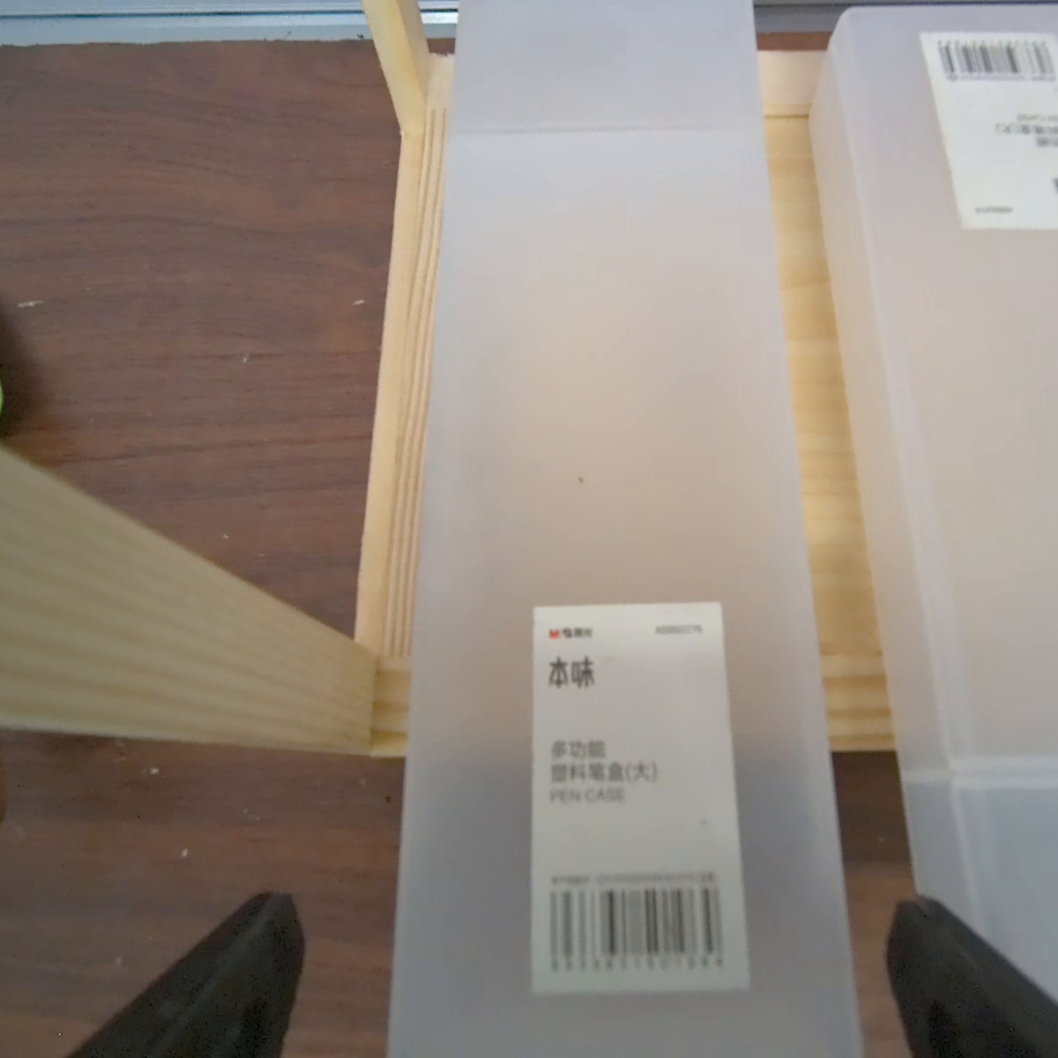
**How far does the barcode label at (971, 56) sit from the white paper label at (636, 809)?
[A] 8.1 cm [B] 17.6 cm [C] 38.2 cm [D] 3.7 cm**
B

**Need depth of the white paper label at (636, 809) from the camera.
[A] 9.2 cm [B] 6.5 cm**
A

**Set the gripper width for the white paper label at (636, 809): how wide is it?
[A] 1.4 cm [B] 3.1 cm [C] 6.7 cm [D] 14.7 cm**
B

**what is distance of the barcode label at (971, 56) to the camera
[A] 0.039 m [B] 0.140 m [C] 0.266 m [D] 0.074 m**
B

